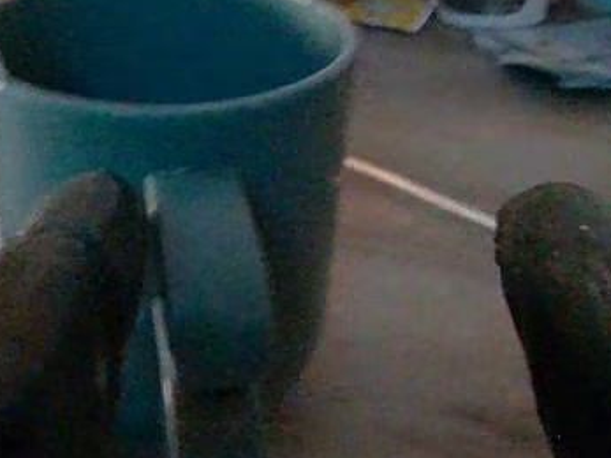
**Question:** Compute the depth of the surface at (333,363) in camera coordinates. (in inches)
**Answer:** 7.5 in

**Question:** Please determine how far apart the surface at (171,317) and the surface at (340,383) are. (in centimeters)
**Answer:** 9.8 cm

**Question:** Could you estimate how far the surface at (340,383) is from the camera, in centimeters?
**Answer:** 18.4 cm

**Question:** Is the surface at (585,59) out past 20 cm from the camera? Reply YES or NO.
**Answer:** YES

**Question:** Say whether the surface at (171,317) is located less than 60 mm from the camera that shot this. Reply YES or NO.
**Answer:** NO

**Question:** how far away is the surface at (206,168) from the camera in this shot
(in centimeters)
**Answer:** 11.8 cm

